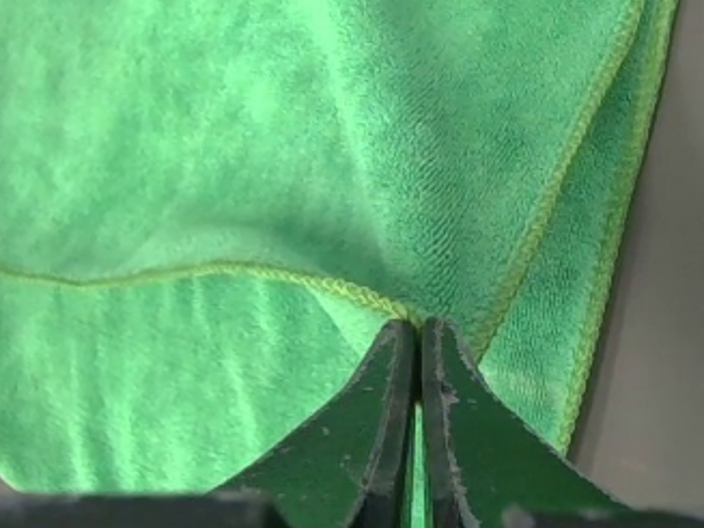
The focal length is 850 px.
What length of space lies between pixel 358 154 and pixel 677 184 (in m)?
0.091

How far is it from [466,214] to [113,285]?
5.63 inches

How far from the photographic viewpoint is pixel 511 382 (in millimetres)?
233

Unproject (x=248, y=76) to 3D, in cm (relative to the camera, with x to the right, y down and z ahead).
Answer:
(-3.4, -6.2, 28.3)

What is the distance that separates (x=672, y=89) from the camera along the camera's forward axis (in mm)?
214

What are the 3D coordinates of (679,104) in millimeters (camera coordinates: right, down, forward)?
(86, -42, 213)

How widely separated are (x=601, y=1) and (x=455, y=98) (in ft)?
0.157

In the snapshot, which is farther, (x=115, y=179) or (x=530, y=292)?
(x=115, y=179)

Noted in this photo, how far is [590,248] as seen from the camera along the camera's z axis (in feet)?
0.729

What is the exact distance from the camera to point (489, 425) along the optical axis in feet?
0.314

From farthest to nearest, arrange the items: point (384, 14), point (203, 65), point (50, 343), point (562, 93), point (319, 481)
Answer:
point (50, 343)
point (203, 65)
point (384, 14)
point (562, 93)
point (319, 481)

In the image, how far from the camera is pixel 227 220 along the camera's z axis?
0.280 meters

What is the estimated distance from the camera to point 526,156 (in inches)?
8.92

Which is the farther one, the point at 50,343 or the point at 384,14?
the point at 50,343

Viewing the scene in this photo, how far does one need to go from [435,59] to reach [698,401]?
0.388 ft

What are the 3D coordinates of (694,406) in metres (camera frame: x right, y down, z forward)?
(0.088, 0.037, 0.211)

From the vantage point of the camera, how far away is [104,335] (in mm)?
322

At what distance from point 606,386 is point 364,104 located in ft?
0.343

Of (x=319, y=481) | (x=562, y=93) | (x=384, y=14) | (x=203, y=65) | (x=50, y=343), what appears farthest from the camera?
(x=50, y=343)

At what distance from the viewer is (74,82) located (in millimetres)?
331

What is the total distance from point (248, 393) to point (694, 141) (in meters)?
0.162

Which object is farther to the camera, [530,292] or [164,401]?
[164,401]

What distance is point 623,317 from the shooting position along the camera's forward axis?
0.221 meters
